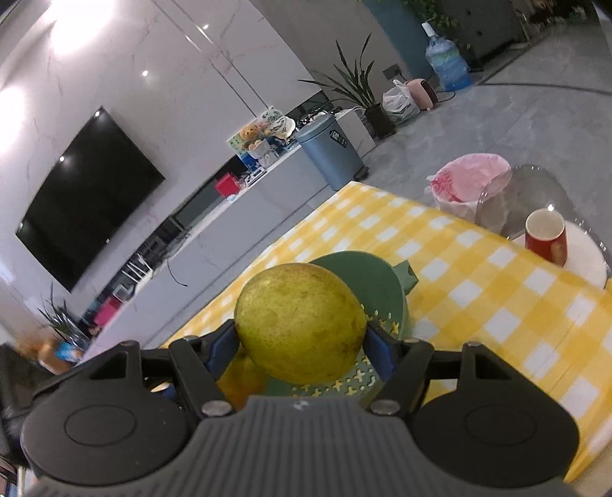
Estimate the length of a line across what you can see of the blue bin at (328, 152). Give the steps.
Real size ≈ 23.4 cm
Opposite edges: (313, 163), (349, 140)
Size in the image = √((349 - 313)² + (163 - 140)²) = 43 px
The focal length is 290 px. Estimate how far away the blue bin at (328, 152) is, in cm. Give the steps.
Depth = focal length × real size / size in the image = 290 × 23.4 / 43 = 157.8 cm
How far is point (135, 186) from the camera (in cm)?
156.9
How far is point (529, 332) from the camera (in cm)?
17.5
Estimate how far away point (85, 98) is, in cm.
127.4
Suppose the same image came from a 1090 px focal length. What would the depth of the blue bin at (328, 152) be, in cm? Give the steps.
Depth = focal length × real size / size in the image = 1090 × 23.4 / 43 = 593.2 cm
